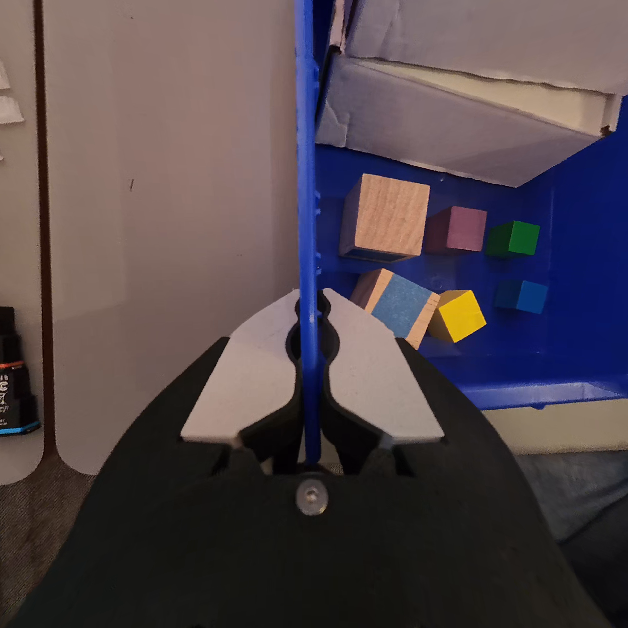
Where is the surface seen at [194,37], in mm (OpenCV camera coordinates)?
(-73, -169, 161)

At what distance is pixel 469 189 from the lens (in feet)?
0.612

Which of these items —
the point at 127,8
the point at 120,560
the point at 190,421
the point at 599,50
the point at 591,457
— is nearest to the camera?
the point at 120,560

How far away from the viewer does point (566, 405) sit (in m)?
0.215

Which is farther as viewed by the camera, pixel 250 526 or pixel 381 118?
pixel 381 118

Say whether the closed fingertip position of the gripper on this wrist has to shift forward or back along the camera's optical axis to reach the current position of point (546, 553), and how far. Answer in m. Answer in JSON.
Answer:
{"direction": "back", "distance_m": 0.097}

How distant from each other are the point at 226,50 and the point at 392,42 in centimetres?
11.4

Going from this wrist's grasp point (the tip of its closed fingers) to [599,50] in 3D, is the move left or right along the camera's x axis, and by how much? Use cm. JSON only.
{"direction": "right", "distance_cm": 12.2}

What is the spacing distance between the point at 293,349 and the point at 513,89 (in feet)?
0.539

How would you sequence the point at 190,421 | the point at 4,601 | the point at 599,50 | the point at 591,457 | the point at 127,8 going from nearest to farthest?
the point at 190,421
the point at 599,50
the point at 127,8
the point at 591,457
the point at 4,601

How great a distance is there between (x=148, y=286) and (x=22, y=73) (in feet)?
0.476

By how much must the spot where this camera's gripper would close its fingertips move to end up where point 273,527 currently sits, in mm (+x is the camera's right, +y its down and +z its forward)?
(-7, 47, -98)

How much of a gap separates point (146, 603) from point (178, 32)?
0.251 metres

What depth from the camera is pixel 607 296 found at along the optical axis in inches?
6.60

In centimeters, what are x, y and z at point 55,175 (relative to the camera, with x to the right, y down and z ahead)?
(-15.3, -8.2, 15.6)

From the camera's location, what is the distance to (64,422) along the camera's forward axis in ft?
0.542

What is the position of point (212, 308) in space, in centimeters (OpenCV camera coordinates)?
(-6.7, -0.4, 17.3)

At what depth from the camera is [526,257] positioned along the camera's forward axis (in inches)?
7.74

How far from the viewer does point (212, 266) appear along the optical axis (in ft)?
0.562

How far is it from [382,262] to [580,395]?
0.139 m

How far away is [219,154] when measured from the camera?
16.7 cm

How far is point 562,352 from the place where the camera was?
0.193 m

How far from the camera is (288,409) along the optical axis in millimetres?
69

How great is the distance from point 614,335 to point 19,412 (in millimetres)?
372

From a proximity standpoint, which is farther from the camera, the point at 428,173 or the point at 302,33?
the point at 428,173

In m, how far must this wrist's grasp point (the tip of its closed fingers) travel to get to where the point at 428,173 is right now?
0.123
